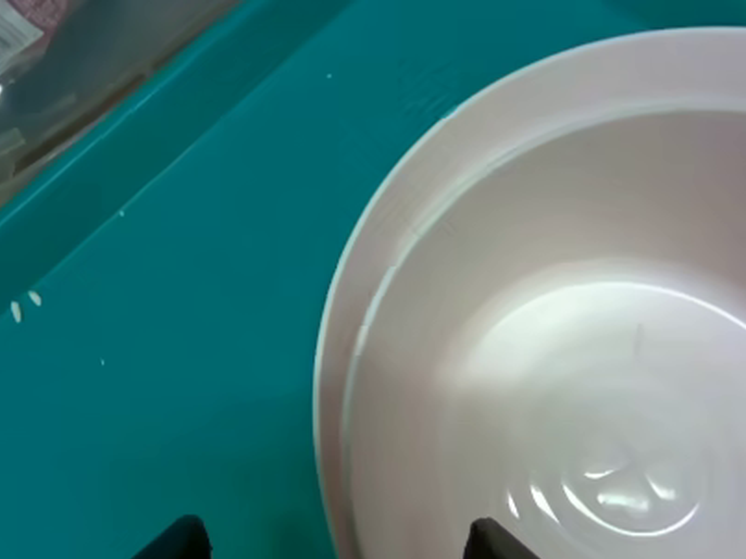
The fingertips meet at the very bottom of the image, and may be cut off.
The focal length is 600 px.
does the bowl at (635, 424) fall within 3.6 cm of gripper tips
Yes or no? no
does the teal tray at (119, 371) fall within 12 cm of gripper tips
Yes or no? yes
